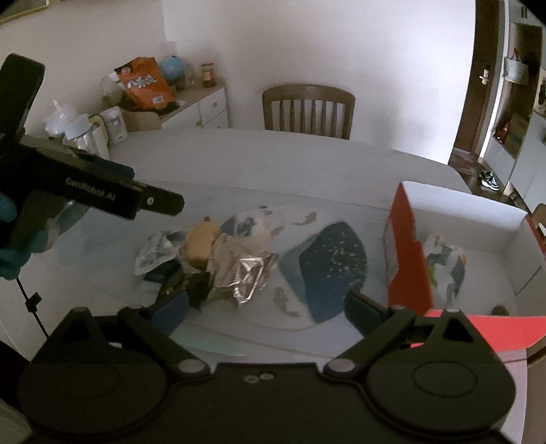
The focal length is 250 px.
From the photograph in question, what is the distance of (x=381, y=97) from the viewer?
1066mm

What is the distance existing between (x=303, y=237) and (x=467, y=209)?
283mm

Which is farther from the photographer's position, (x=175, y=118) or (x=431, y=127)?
(x=431, y=127)

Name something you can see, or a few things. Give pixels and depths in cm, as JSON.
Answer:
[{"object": "colourful packet", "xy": [444, 270], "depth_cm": 27.7}, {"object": "silver foil packet", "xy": [251, 277], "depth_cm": 30.9}, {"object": "sideboard", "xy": [191, 106], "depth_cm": 97.9}]

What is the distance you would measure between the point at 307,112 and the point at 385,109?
415 millimetres

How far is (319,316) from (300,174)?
32.9 centimetres

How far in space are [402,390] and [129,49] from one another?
4.626 ft

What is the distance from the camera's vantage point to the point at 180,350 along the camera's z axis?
6.2cm

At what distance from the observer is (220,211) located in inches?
18.17

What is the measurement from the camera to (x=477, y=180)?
194.5 cm

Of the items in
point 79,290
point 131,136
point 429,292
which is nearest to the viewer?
point 429,292

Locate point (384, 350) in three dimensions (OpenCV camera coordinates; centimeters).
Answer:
(3.3, 3.3, 6.2)

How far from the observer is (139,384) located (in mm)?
44

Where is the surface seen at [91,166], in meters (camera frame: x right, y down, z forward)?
(-0.114, -0.044, 0.132)

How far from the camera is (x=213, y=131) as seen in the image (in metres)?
0.741

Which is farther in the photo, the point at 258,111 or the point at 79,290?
the point at 258,111

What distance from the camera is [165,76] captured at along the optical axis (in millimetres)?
1097

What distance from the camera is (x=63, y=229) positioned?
447 millimetres
